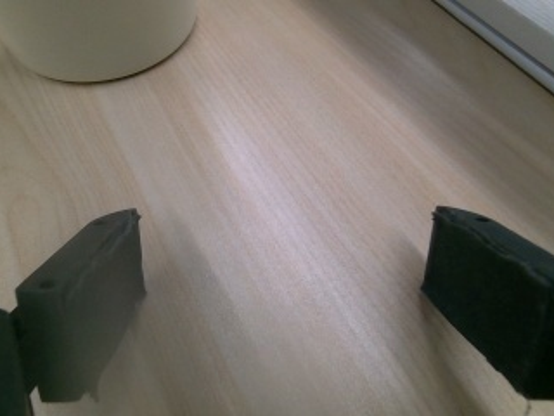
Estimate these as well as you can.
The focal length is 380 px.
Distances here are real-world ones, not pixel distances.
From the point at [333, 340] to the point at [534, 61] it is 13 centimeters.
Of the point at [534, 61] and the point at [397, 340], the more remote from the camera is the point at [534, 61].
The point at [333, 340] sits 10 centimeters from the camera.
The camera sees the point at [400, 21] at a depth of 16 centimeters.
The point at [445, 155] has a depth from the camera of 13 centimeters.
The estimated depth of the point at [393, 143] from the camera is 13 centimeters.
The range from the camera to the point at [134, 359] is 9 centimeters.
The Euclidean distance from the point at [445, 155] to the point at [400, 21] measures 7 centimeters.
